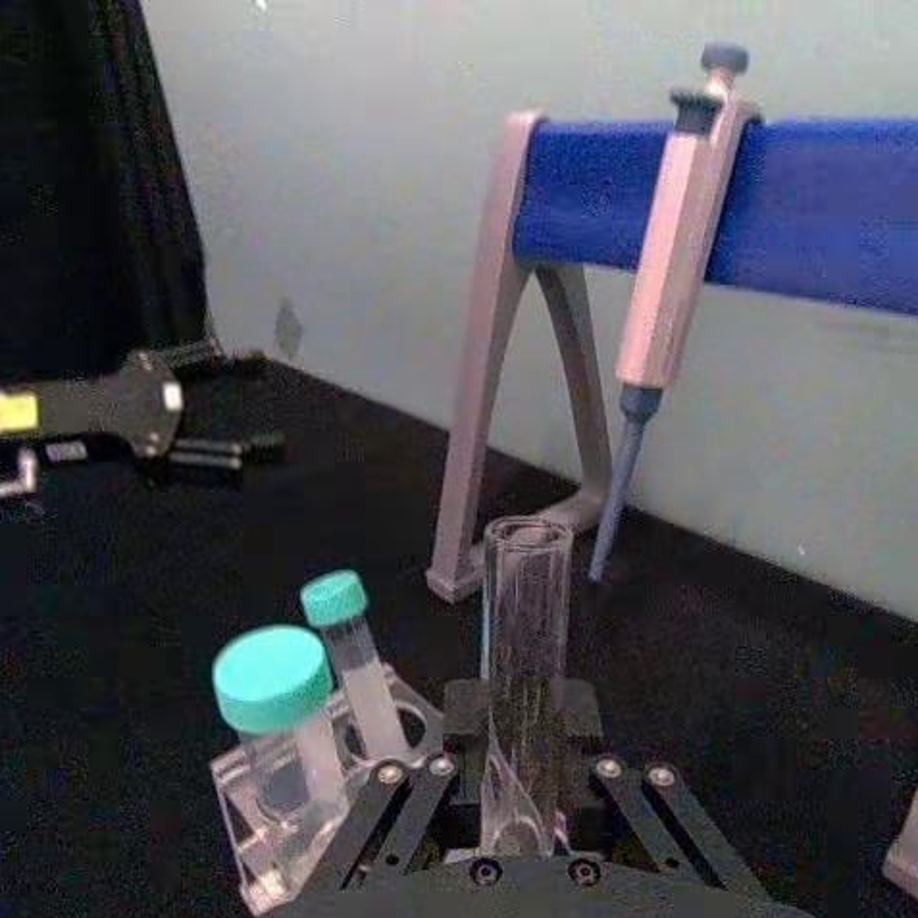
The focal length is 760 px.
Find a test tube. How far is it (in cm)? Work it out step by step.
Pixel: (530, 755)
Opposite edges: (489, 685), (561, 688)
Size in the image = √((561 - 489)² + (688 - 685)²) = 72 px
True size ≈ 1.3 cm
Distance from the camera = focal length × true size / size in the image = 760 × 1.3 / 72 = 13.7 cm
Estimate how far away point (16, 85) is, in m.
0.845
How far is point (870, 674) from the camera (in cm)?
39.8
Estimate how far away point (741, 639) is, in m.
0.429
